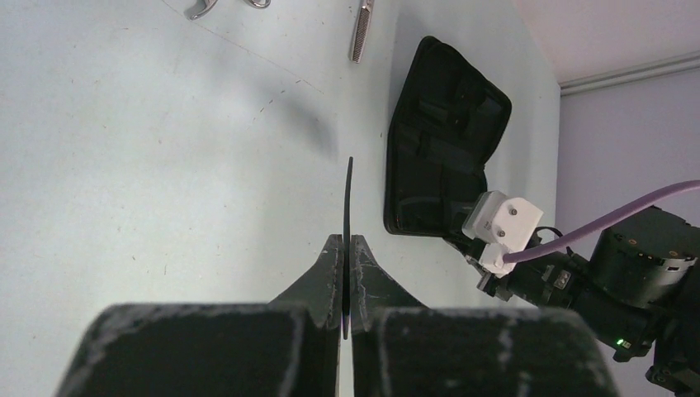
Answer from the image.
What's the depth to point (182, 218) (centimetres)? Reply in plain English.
In camera coordinates, point (182, 218) has a depth of 23 centimetres.
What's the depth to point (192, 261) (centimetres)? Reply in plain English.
In camera coordinates, point (192, 261) has a depth of 23 centimetres.
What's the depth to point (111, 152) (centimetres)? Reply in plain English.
In camera coordinates, point (111, 152) has a depth of 20 centimetres.
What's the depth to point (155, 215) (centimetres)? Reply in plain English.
In camera coordinates, point (155, 215) has a depth of 22 centimetres.
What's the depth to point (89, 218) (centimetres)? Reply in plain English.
In camera coordinates, point (89, 218) has a depth of 19 centimetres.
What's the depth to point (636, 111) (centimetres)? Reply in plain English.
In camera coordinates, point (636, 111) has a depth of 79 centimetres.
